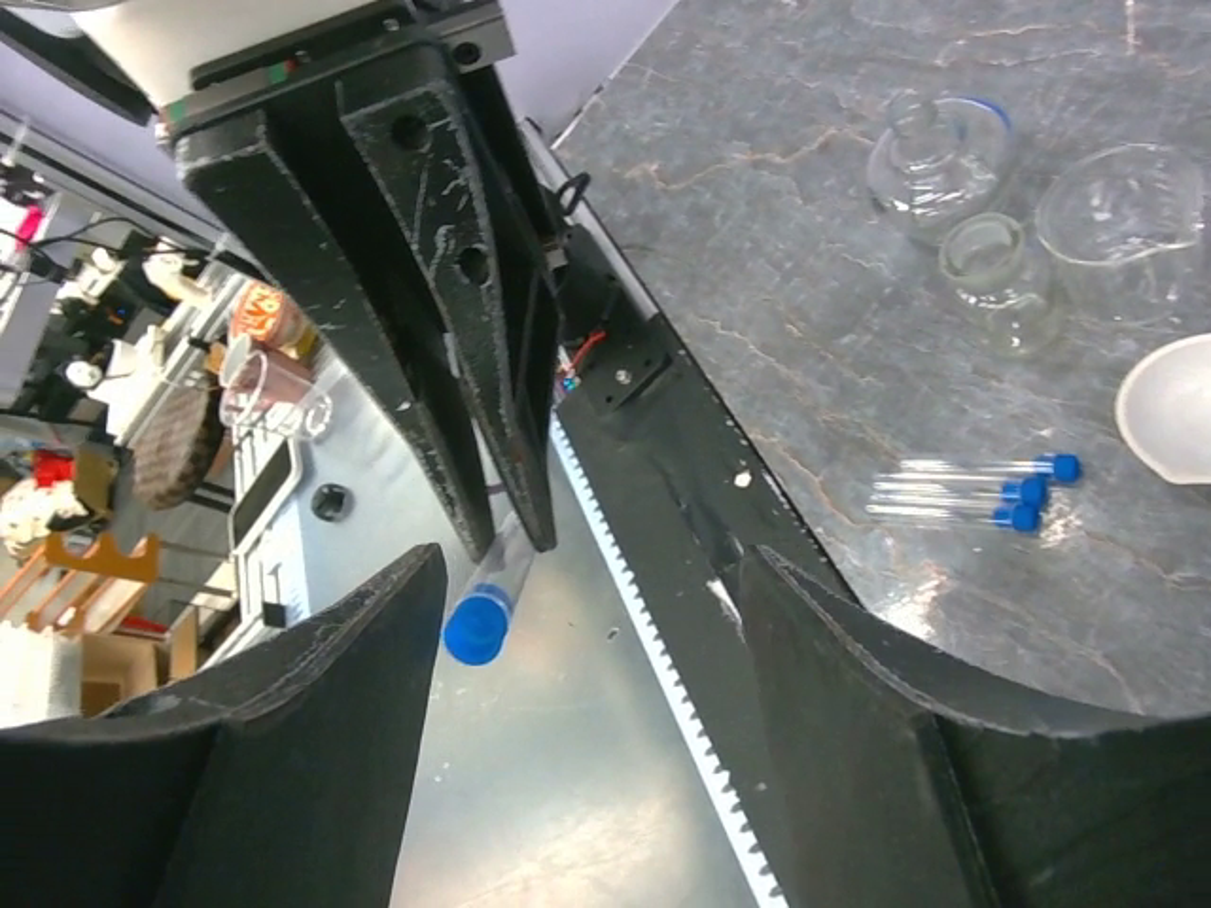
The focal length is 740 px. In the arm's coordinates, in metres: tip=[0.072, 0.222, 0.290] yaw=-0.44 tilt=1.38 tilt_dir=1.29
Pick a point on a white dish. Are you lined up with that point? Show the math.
White dish: at (1162, 407)
Spot straight below the gripper: (982, 701)
Offset right in the image ≈ 0.103 m
Offset up in the image ≈ 0.112 m
Image right, in the arm's axes = (cos(yaw), sin(yaw)) = (cos(-0.44), sin(-0.44)) = (0.905, -0.426)
Image up, in the arm's axes = (-sin(yaw), cos(yaw)) = (0.426, 0.905)
Move = offset right * image right + offset up * image up = 0.103 * (0.905, -0.426) + 0.112 * (0.426, 0.905) = (0.141, 0.057) m
Target = tip + move = (0.072, 0.222) + (0.141, 0.057) = (0.213, 0.279) m
Length of the move = sqrt(0.141^2 + 0.057^2) = 0.152 m
Lined up (within 0.02 m)? 0.152 >= 0.02, so no
